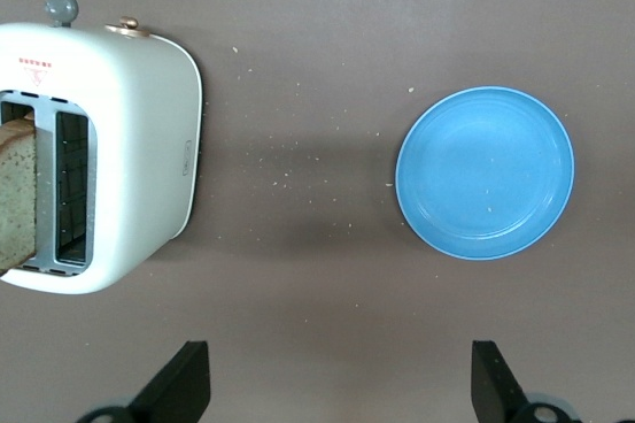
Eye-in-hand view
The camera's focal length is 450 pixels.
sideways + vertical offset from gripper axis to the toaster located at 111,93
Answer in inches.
Left by 7.3in; up by 4.5in
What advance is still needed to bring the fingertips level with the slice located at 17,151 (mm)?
171mm
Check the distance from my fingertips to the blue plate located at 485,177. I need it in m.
0.382m
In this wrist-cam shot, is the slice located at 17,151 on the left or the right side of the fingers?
Left
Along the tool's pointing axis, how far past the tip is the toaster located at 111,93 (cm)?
18.1cm
